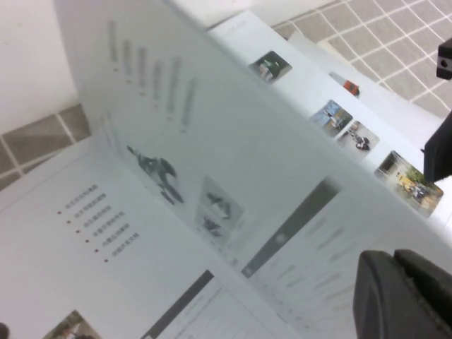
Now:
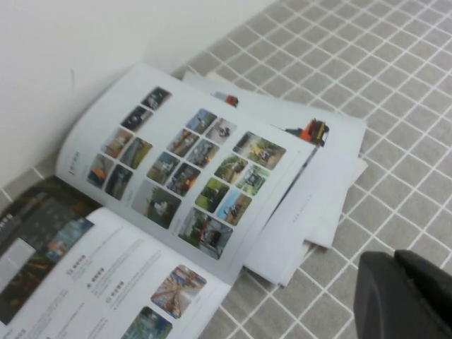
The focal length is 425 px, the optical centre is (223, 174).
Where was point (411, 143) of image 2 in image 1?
out of view
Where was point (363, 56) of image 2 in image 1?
out of view
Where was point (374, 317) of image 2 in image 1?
on the gripper
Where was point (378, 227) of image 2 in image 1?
out of view
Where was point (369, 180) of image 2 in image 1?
out of view
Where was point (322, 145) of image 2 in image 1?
out of view
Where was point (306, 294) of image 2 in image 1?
out of view
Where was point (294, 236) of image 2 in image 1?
hidden
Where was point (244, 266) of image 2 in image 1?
out of view
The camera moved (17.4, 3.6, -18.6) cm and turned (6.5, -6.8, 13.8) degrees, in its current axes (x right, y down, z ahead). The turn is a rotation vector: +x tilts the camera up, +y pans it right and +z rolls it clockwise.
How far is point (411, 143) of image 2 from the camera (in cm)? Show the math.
Match in image 1: out of view, so can't triangulate
Depth ~ 62.1 cm
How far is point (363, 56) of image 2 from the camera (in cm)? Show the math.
Match in image 1: out of view, so can't triangulate
Depth ~ 74.4 cm
